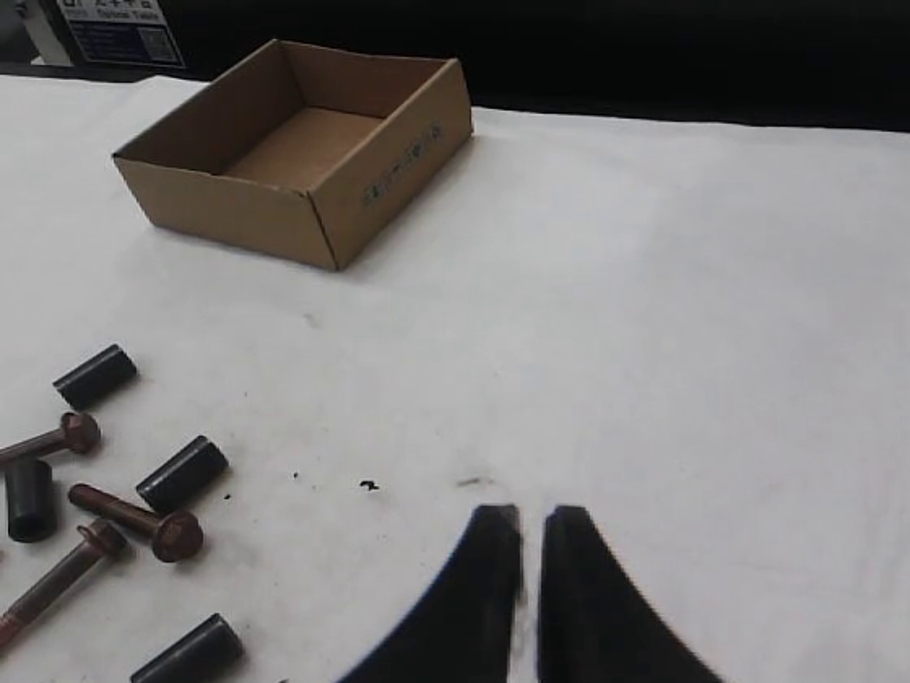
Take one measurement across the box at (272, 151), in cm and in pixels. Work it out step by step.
Actual span ≈ 18.2 cm
Edge pixels: (135, 137), (441, 169)
Span in the image = √((441 − 135)² + (169 − 137)²) = 308 px
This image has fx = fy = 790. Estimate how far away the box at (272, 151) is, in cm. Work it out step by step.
Depth = focal length × actual span ÷ span in the image = 790 × 18.2 ÷ 308 = 46.7 cm
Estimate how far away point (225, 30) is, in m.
0.666
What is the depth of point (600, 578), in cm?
9.5
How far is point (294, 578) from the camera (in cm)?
31.3
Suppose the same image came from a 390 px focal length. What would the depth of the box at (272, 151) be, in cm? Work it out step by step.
Depth = focal length × actual span ÷ span in the image = 390 × 18.2 ÷ 308 = 23.0 cm
